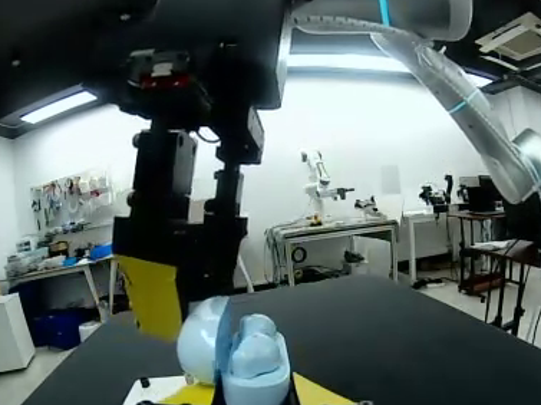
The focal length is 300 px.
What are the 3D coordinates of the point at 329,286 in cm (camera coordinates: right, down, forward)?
(14.2, 19.7, 69.3)

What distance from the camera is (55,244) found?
2.778 meters

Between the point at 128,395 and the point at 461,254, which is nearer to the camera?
the point at 128,395

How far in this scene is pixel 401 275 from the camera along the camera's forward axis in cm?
307.4

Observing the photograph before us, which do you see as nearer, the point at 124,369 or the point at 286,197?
the point at 124,369

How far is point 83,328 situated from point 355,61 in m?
3.703

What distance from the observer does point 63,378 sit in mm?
323

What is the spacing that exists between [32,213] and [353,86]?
411.8 cm

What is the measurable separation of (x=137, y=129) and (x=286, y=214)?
1.892 m

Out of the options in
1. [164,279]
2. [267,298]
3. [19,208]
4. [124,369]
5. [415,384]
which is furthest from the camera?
[19,208]

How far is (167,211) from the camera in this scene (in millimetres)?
90

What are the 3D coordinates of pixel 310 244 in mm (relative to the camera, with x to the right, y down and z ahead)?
(429, 445, 3192)

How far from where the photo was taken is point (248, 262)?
307.9 centimetres

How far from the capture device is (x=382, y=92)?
3343 millimetres

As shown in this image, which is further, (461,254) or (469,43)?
(469,43)

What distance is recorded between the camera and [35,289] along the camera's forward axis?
8.007ft

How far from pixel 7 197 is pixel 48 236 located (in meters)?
0.826

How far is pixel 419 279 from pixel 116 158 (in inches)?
140.66

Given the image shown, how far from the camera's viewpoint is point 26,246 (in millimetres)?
2696

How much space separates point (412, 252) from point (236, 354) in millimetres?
3133

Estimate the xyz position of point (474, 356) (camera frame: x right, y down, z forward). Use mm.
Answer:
(258, 175, 277)

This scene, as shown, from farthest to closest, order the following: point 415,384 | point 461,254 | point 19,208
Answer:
point 19,208 > point 461,254 > point 415,384

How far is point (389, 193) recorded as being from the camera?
2.927 metres
